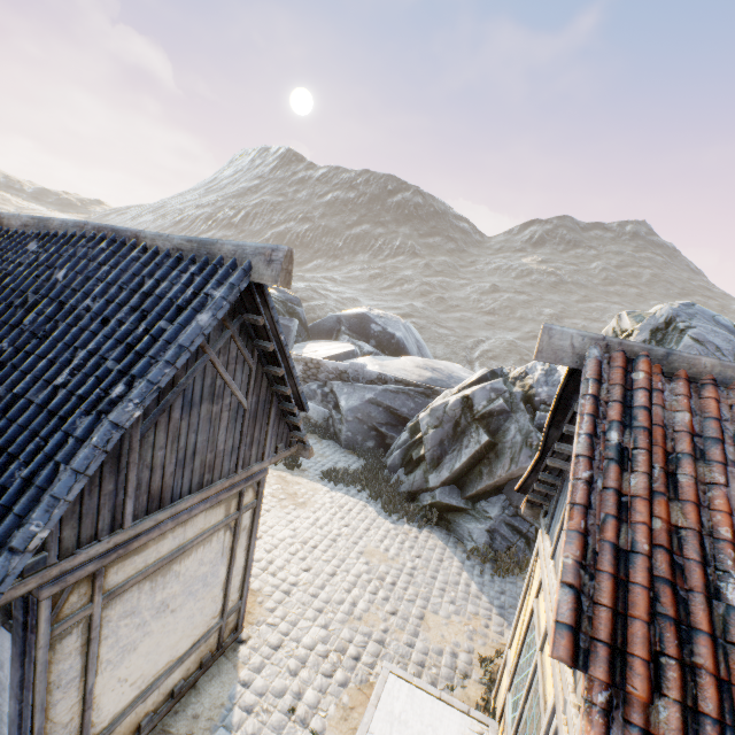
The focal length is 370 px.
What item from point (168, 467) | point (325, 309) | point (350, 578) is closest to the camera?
point (168, 467)

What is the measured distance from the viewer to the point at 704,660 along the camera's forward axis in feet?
6.88

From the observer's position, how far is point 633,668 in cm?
208

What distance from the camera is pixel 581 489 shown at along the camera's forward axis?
267 centimetres

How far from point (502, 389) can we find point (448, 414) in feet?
6.00

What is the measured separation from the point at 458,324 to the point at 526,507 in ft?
164

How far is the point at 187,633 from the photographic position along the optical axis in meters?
4.96

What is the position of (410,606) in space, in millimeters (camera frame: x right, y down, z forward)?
(874, 4861, 7461)

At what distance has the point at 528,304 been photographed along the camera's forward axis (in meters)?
64.3

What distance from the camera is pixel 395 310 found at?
52.5m

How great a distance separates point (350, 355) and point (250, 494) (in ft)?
53.2

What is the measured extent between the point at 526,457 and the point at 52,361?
10.0 metres

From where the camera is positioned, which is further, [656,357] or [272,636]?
[272,636]

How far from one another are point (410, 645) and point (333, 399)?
34.9 feet

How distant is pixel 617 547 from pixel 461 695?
5.29 metres

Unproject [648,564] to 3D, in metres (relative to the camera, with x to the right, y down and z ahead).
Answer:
(1.80, 1.26, 2.36)

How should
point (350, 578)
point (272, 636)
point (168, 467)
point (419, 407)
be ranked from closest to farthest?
1. point (168, 467)
2. point (272, 636)
3. point (350, 578)
4. point (419, 407)

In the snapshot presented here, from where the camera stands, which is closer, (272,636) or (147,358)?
(147,358)

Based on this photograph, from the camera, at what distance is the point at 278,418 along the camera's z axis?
19.2 ft

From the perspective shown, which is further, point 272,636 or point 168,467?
point 272,636

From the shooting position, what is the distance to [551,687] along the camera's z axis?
131 inches

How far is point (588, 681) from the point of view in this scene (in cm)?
212

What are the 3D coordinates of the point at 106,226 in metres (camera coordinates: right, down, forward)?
(-3.25, -1.75, 4.57)
